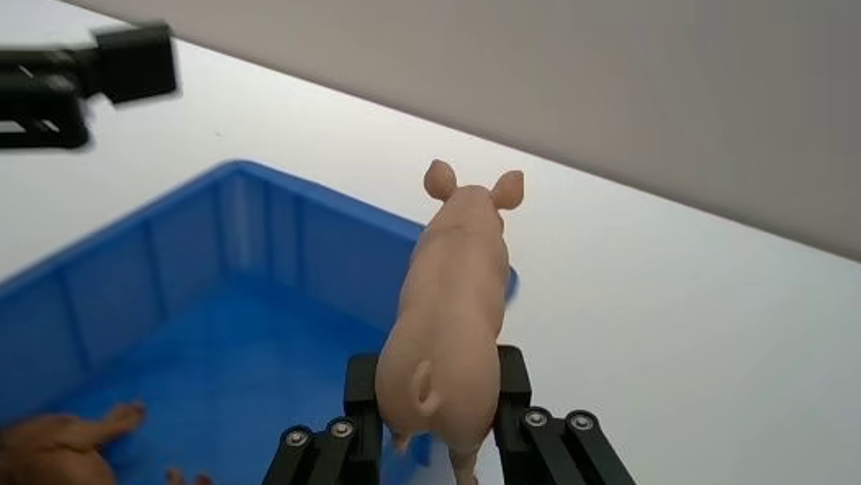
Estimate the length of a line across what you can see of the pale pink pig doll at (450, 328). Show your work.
Actual size: about 2.6 cm
Endpoints: (396, 321), (497, 334)
Apparent size = sqrt((497 - 396)^2 + (334 - 321)^2) = 102 px
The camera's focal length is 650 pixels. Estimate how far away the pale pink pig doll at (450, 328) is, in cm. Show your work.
Depth = focal length * actual size / apparent size = 650 * 2.6 / 102 = 16.6 cm
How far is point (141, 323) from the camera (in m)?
0.33
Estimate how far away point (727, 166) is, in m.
0.50
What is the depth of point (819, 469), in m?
0.31
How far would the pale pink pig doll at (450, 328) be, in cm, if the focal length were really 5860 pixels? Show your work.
Depth = focal length * actual size / apparent size = 5860 * 2.6 / 102 = 149.4 cm
